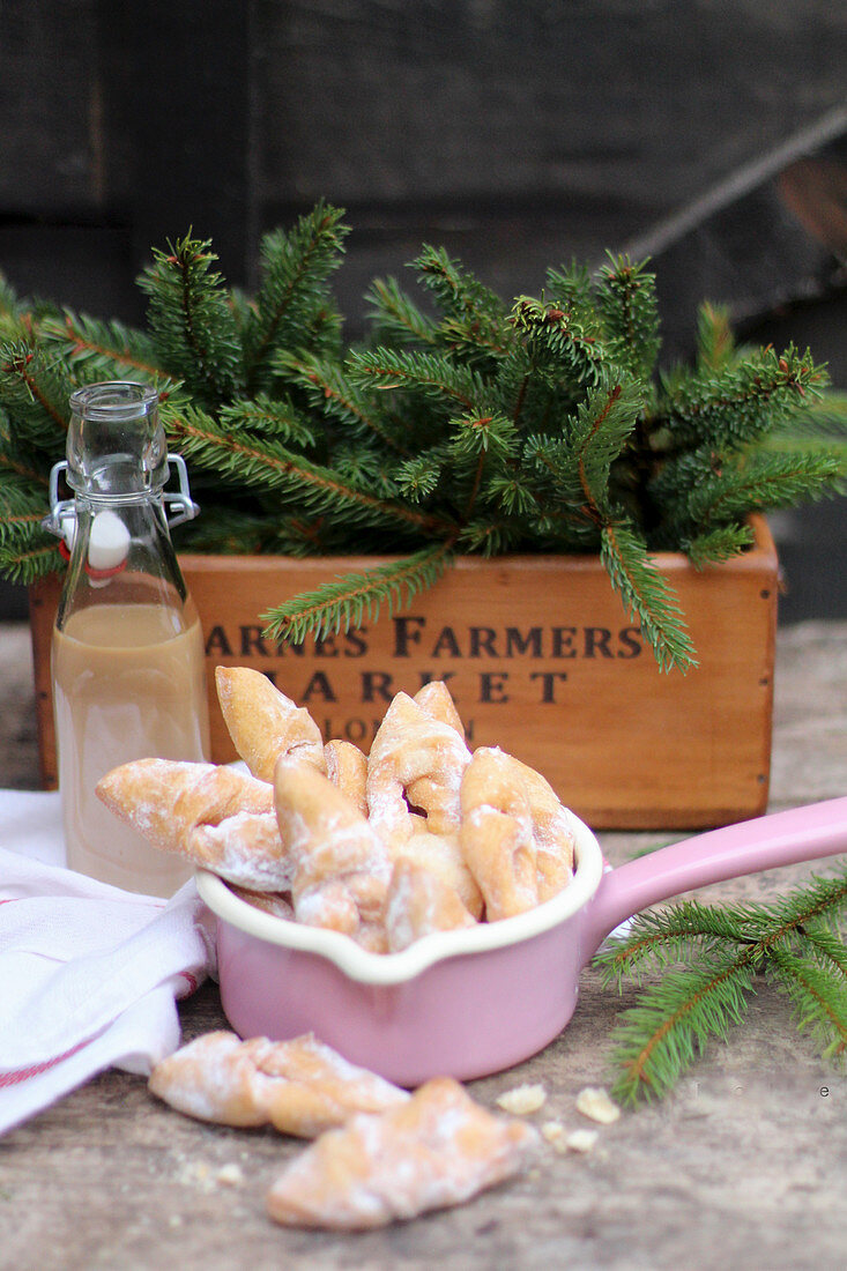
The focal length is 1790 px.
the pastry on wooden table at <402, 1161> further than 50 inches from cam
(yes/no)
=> No.
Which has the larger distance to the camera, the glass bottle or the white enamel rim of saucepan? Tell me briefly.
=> Looks like the glass bottle.
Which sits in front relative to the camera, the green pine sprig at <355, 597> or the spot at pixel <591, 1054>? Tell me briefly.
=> Should be the spot at pixel <591, 1054>.
